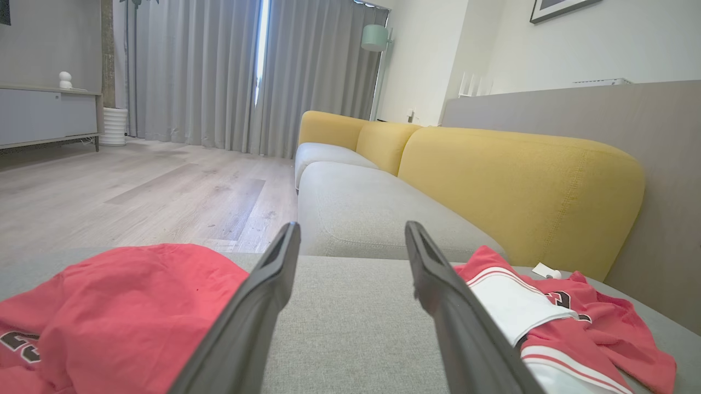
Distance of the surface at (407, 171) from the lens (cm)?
160.3cm.
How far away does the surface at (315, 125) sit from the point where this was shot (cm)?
271.8cm.
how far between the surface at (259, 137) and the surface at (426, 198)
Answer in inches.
114.5in.
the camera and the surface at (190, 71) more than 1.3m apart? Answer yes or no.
Yes.
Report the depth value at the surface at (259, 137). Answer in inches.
134.9in.
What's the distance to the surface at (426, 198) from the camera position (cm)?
107.9cm.
